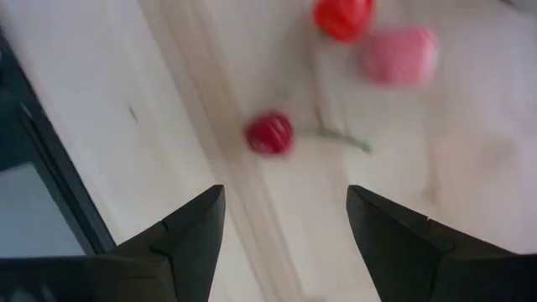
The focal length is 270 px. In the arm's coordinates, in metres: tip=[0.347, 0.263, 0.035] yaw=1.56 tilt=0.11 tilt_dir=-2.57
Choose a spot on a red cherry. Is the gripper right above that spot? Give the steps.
Red cherry: pixel (269, 131)
Spot straight below the gripper: (292, 167)
Offset right in the image ~ -0.011 m
Offset up in the image ~ 0.022 m
Image right, in the arm's axes = (cos(yaw), sin(yaw)) = (cos(1.56), sin(1.56)) = (0.011, 1.000)
Image up, in the arm's axes = (-sin(yaw), cos(yaw)) = (-1.000, 0.011)
Move = offset right * image right + offset up * image up = -0.011 * (0.011, 1.000) + 0.022 * (-1.000, 0.011) = (-0.022, -0.011) m
New position = tip + move = (0.347, 0.263) + (-0.022, -0.011) = (0.325, 0.252) m
Length of the move = sqrt((-0.022)**2 + (-0.011)**2) = 0.025 m
Lined up (within 0.02 m)? 0.025 >= 0.02, so no
